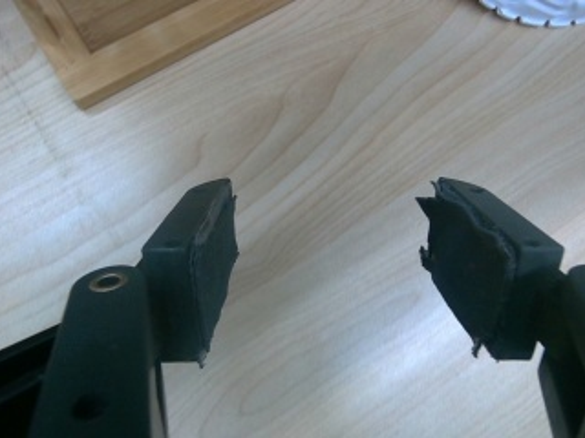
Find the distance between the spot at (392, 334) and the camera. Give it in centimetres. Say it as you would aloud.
twenty centimetres
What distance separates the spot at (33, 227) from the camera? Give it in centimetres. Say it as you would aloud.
twenty centimetres
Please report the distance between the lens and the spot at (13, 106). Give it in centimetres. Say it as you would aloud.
twenty-one centimetres
